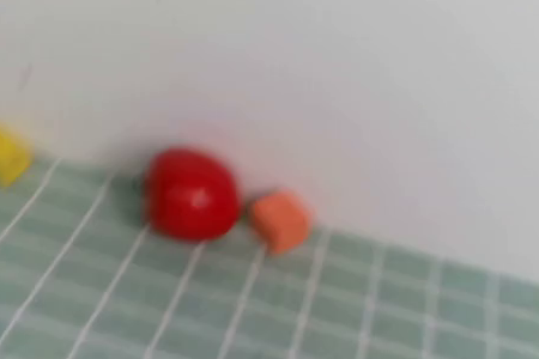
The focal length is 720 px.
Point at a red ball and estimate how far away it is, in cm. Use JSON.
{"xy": [194, 204], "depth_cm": 55.0}
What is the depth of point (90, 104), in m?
0.588
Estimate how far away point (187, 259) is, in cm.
59.1
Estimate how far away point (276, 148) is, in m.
0.585
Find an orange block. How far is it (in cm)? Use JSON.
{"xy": [279, 213], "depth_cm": 59.5}
